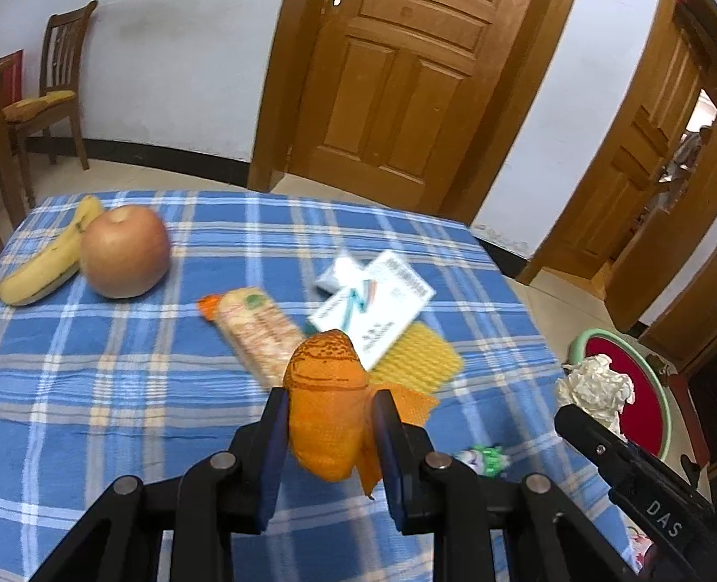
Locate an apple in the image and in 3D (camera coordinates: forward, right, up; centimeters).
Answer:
(123, 253), at (17.4, -14.9, 2.7)

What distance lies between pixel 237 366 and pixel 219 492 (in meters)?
0.15

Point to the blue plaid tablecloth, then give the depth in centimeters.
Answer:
[69, 388], 14.2 centimeters

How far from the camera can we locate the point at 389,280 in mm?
233

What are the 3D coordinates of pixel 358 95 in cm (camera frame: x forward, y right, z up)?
(127.7, 1.3, 85.4)

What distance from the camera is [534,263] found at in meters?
1.42

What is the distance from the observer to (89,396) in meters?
0.15

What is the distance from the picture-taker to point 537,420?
0.24 metres

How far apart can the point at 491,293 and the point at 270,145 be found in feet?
3.89

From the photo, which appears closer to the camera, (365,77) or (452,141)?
(365,77)

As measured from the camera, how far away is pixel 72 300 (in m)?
0.18

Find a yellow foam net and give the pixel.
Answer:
(421,361)

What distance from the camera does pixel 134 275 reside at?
0.607 feet

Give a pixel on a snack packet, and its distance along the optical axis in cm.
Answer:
(258, 334), 20.0 cm

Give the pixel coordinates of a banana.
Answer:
(42, 263)

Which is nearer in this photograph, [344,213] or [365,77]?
[344,213]

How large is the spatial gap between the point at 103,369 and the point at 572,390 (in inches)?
11.19

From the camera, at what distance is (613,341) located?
412 mm

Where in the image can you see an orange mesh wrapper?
(326,404)

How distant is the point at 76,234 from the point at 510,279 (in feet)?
5.27

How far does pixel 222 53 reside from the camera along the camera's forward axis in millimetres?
977

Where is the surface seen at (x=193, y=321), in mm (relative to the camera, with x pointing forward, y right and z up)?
(212, -115, -20)

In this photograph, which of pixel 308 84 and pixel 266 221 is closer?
pixel 266 221
